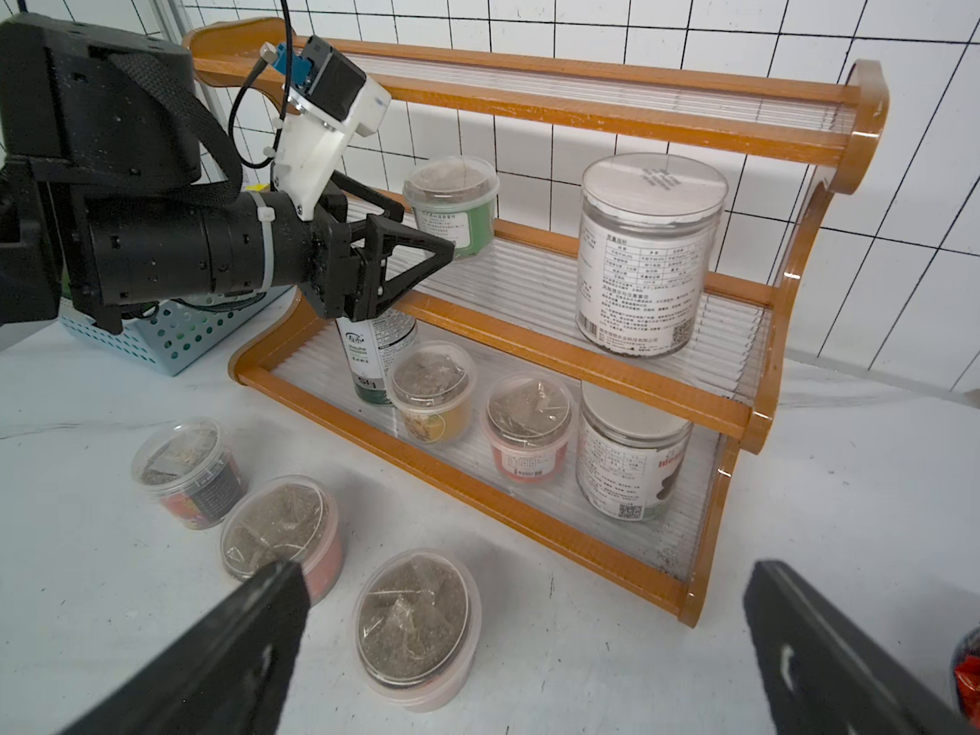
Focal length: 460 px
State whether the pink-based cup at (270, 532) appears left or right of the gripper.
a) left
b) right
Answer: a)
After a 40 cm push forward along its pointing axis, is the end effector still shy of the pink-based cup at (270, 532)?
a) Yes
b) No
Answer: b)
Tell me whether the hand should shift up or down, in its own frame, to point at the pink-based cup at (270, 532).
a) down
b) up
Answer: a)
